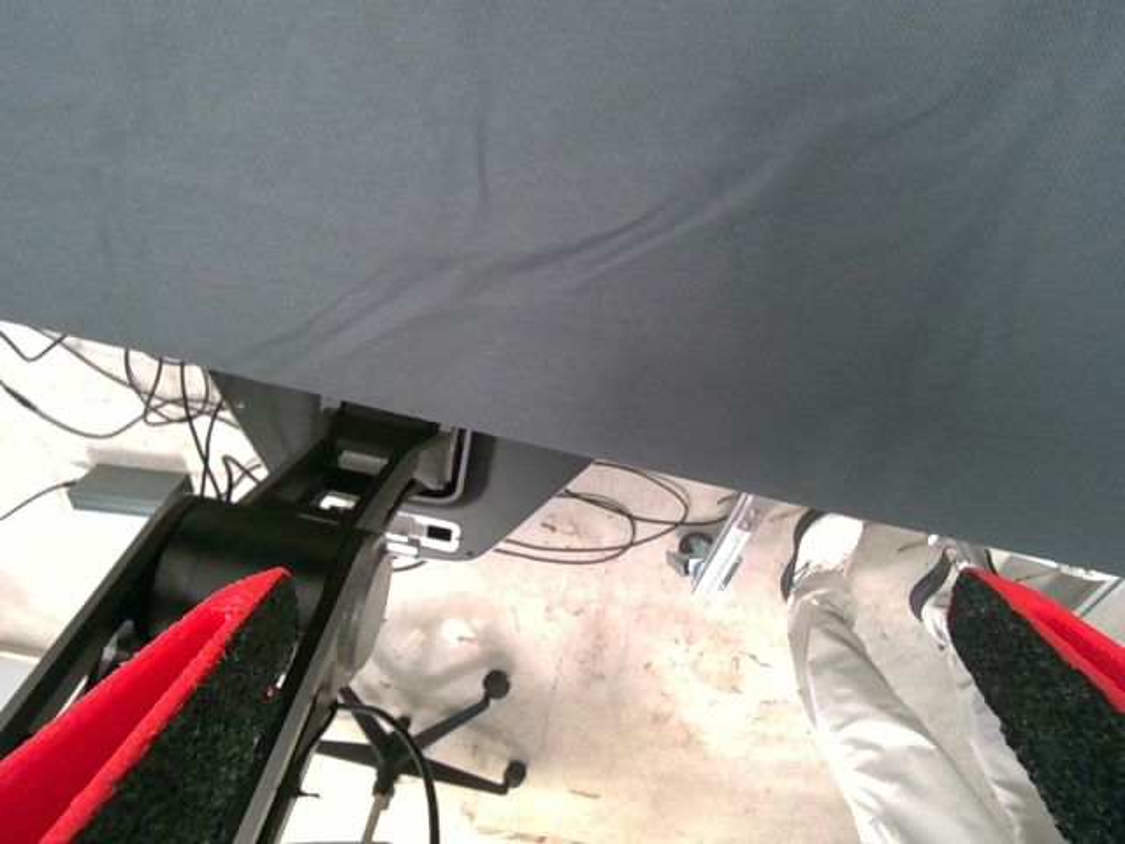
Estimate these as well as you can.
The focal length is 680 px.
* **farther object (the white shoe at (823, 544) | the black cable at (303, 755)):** the white shoe
